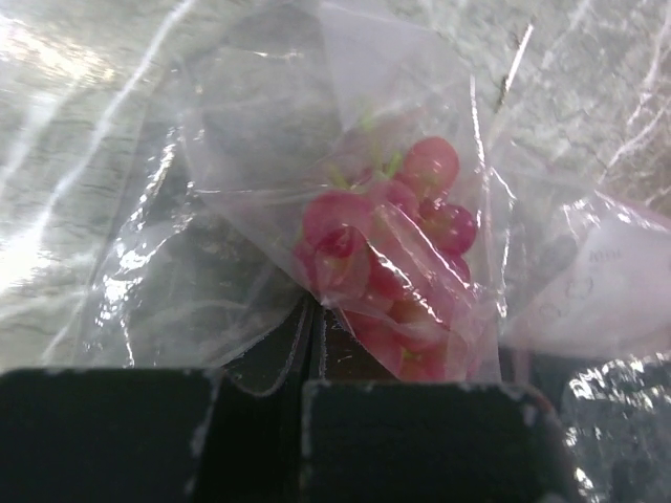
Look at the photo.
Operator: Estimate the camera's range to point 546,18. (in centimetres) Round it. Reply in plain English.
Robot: 17 cm.
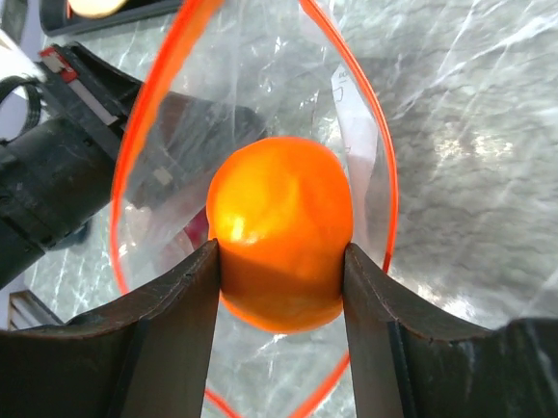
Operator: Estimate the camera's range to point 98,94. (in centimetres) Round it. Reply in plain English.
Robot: 21 cm.
